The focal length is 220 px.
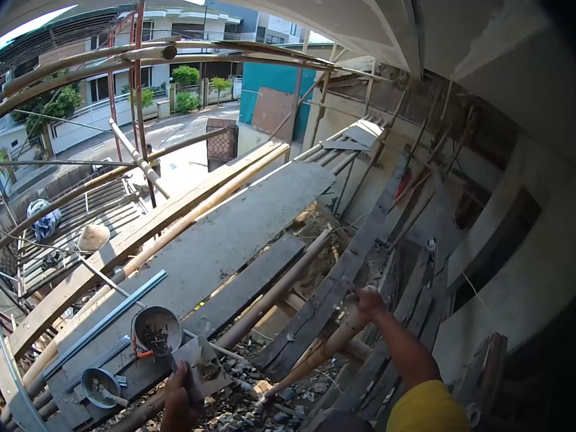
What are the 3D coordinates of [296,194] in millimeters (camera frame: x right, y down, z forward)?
(52, -126, 1325)

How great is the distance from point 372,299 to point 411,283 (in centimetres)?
63.6

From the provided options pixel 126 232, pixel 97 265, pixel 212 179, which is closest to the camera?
pixel 97 265

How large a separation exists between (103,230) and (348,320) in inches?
82.64

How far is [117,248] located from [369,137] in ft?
9.162

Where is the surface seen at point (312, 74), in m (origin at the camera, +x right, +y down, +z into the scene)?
(0.574, -3.118, 4.138)

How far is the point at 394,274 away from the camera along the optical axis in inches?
135.02

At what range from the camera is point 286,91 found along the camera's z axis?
180.83 inches

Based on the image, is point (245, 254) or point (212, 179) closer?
point (245, 254)

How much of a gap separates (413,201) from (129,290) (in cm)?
434.6

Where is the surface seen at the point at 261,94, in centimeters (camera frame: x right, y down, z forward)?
(-65.8, -314.8, 510.6)

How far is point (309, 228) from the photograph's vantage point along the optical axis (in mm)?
3313

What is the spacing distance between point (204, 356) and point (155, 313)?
558 mm

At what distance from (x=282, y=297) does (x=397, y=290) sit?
297.3 centimetres

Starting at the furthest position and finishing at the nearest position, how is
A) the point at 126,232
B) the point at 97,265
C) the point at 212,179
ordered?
the point at 212,179 > the point at 126,232 > the point at 97,265

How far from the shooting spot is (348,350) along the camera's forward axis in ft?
2.424

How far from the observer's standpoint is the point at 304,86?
4.483 m

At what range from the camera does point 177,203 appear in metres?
1.126

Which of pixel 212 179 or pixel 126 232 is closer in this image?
pixel 126 232

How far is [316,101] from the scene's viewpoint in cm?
404.7

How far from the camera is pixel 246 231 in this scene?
1089 millimetres

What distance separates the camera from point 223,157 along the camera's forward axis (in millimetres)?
6294

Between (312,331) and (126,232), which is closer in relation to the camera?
(312,331)
